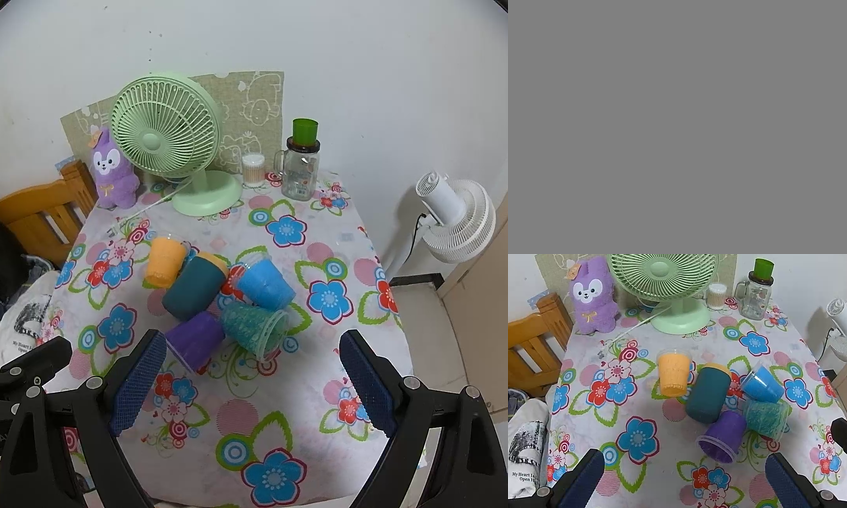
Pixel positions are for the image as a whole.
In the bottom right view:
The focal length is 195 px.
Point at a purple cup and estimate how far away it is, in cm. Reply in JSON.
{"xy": [723, 436], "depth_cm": 29.8}
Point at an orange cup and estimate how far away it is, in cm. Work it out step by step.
Location: (674, 374)
Endpoints: (674, 352), (674, 397)
Apparent span = 397 - 352 = 45 px
Physical span: about 9.2 cm
Distance from the camera = focal length * physical span / apparent span = 195 * 9.2 / 45 = 39.9 cm
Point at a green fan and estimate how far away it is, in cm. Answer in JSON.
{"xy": [664, 270], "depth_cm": 30.5}
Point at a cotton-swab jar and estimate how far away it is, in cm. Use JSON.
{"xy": [716, 297], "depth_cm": 52.3}
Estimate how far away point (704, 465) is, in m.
0.34
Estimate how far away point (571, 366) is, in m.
0.47
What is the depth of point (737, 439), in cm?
30.7
